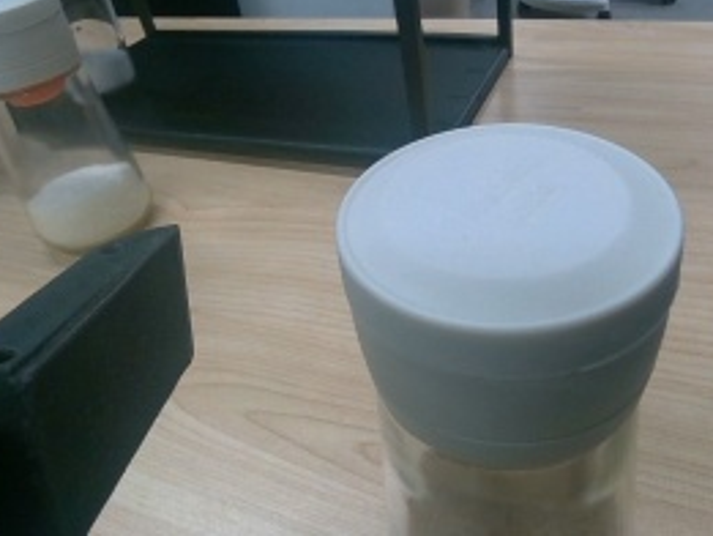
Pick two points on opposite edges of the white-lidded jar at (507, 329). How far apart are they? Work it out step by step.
Physical span ≈ 5.1 cm
Edge pixels: (356, 329), (665, 329)
Apparent span = 665 - 356 = 309 px
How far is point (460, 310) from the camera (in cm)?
8.7
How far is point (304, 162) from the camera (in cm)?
41.3
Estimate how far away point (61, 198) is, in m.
0.338
